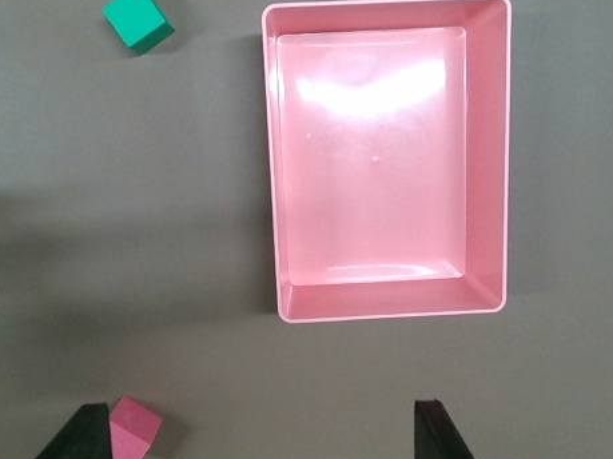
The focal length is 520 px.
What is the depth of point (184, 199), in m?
0.629
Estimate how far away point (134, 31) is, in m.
0.547
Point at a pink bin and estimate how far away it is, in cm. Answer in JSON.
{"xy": [387, 159], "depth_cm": 62.1}
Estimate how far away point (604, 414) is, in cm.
68.5
